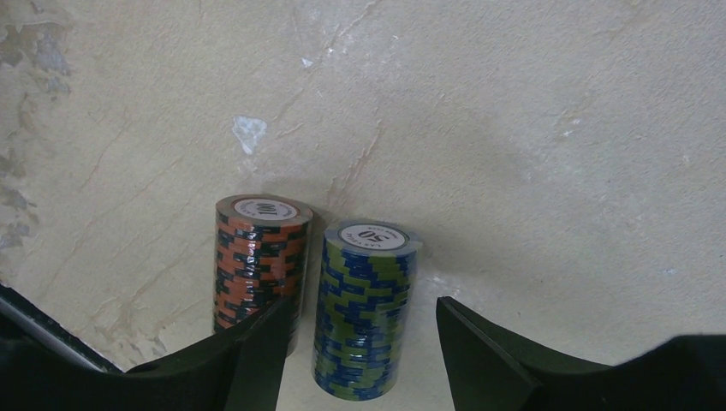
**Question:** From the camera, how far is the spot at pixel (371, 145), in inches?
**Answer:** 6.4in

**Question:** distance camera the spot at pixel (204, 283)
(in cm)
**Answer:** 20.0cm

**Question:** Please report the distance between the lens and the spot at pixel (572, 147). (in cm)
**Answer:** 14.6cm

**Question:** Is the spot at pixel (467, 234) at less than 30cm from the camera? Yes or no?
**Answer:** Yes

